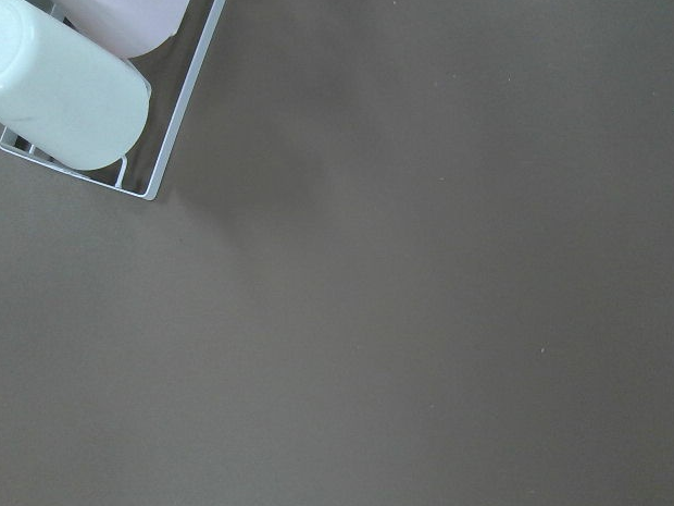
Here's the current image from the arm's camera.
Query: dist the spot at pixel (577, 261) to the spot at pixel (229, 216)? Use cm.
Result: Approx. 26.2 centimeters
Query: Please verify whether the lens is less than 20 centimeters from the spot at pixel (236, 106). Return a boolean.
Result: False
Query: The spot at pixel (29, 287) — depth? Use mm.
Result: Approx. 402 millimeters
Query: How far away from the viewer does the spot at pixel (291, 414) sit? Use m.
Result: Approx. 0.373 meters
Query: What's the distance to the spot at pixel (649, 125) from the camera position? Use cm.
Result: Approx. 37.1 centimeters
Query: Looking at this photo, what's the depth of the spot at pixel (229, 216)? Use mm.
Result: Approx. 393 millimeters
